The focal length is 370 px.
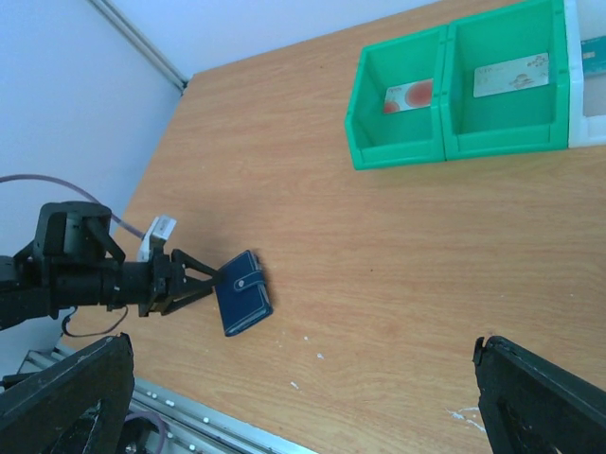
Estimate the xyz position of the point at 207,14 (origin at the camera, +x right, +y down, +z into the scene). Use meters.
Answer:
(-0.200, -0.454, 0.797)

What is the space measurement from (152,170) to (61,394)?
0.833 metres

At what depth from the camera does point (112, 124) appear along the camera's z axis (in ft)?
2.845

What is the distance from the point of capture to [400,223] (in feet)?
1.528

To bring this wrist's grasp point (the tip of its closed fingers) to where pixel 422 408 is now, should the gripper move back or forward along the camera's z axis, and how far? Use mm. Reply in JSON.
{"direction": "forward", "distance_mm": 266}

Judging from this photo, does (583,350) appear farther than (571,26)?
No

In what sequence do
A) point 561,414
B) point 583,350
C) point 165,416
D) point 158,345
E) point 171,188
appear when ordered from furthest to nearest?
point 171,188 > point 158,345 > point 165,416 > point 583,350 > point 561,414

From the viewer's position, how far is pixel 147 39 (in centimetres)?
90.9

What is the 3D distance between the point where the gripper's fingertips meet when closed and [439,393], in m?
0.325

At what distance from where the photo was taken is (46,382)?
6.9 cm

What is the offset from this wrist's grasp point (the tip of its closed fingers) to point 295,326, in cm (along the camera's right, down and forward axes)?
(-0.6, 9.6, 37.7)

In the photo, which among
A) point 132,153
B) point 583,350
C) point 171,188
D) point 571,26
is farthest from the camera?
point 132,153

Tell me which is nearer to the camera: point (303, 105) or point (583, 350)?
point (583, 350)

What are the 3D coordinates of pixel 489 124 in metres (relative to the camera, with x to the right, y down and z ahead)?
(0.235, -0.125, 0.460)

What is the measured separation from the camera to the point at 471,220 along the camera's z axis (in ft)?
1.387

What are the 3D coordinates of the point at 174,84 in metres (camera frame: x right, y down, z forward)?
(-0.340, -0.379, 1.002)

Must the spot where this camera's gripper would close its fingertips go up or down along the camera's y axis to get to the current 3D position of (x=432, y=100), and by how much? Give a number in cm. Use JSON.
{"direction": "up", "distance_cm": 17.5}

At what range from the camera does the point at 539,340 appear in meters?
0.339

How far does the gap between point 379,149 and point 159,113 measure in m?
0.708

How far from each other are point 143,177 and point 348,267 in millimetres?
578

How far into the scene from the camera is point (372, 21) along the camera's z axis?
692 mm

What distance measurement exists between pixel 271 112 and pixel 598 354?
1.974 feet

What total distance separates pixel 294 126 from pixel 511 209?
0.383 meters

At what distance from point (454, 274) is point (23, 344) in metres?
0.806

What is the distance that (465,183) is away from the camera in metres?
0.447

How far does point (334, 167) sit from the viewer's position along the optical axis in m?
0.564

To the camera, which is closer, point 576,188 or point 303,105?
point 576,188
